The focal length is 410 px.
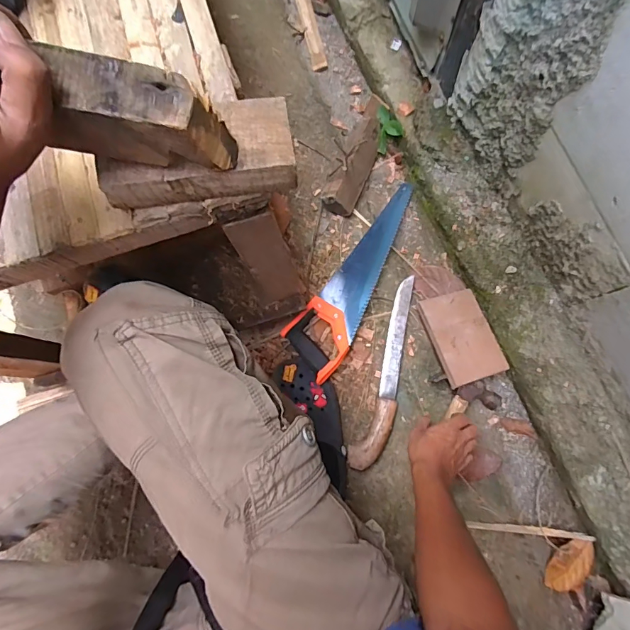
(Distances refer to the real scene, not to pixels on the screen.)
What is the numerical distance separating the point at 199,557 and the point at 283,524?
81 millimetres

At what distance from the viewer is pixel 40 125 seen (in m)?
0.24

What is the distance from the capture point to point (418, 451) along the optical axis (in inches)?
23.52

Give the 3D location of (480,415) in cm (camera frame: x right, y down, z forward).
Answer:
(30.3, 18.2, 73.1)

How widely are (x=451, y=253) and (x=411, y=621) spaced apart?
1.975 ft

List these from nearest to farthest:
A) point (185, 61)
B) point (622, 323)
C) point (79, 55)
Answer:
point (79, 55), point (185, 61), point (622, 323)

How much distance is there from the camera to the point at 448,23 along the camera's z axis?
663mm

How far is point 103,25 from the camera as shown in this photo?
1.316 ft

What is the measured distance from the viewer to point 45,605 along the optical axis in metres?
0.41

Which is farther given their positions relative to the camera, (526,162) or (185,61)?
(526,162)

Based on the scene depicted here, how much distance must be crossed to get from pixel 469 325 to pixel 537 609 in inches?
19.05

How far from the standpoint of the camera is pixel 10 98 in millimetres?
227

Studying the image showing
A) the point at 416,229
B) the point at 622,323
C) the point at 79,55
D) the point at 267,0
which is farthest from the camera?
the point at 267,0

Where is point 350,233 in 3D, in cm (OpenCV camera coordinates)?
(7.4, -16.5, 81.4)

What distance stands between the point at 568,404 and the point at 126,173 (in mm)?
719

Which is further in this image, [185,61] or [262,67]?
[262,67]

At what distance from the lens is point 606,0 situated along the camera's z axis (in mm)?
406

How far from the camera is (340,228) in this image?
0.82 metres

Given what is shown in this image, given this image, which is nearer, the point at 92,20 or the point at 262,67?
the point at 92,20

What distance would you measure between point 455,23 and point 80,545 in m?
1.07

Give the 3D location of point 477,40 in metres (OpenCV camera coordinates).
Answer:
(0.251, -0.421, 0.611)

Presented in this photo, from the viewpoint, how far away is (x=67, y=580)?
447 mm

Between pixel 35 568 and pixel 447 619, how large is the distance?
0.42 metres
